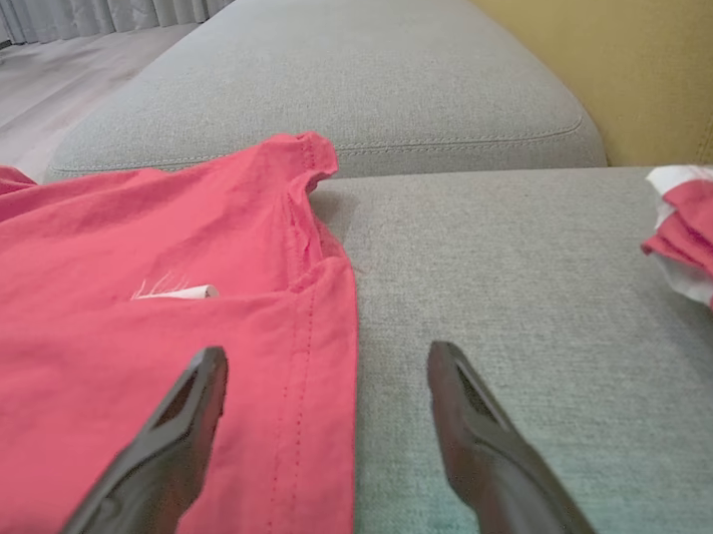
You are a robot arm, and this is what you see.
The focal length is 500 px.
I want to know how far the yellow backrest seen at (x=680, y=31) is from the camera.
40 centimeters
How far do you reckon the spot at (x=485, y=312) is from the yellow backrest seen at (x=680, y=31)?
36 centimeters
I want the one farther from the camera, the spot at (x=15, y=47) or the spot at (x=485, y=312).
the spot at (x=15, y=47)
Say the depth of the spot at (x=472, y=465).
8 centimeters
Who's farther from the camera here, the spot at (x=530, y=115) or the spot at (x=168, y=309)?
the spot at (x=530, y=115)
